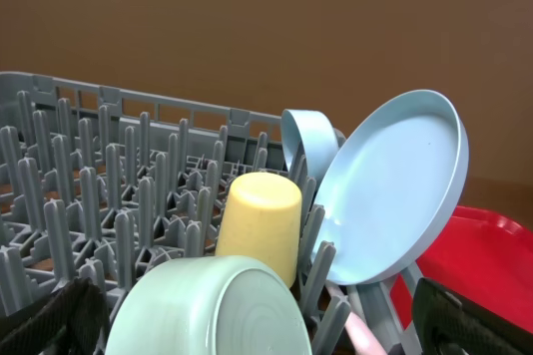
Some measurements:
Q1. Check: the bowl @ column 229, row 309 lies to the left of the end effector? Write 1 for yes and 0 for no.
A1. 1

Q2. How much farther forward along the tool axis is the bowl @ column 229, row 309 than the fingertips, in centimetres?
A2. approx. 3.8 centimetres

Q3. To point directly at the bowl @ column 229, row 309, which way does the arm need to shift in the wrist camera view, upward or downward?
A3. down

